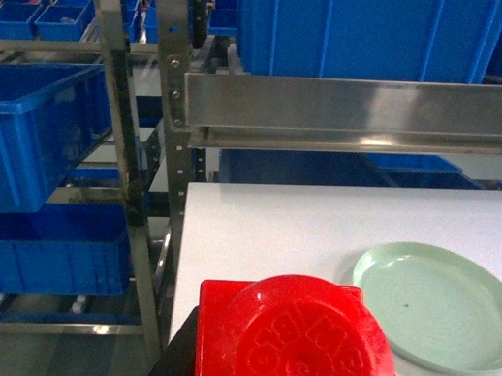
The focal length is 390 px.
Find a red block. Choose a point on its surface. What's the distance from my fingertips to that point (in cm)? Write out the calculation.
Where the fingertips would meet: pixel (263, 322), depth ~ 10.1 cm
Red block: pixel (290, 371), depth ~ 6.3 cm
Forward = object depth - fingertip depth = 6.3 - 10.1 = -3.8 cm
Right of the fingertips ~ 0.1 cm
Down from the fingertips ~ -0.1 cm
Straight-line distance = sqrt(forward**2 + right**2 + down**2) = sqrt((-3.8)**2 + 0.1**2 + (-0.1)**2) = 3.8 cm
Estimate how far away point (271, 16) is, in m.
0.481
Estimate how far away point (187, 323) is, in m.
0.083
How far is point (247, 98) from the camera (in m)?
0.526
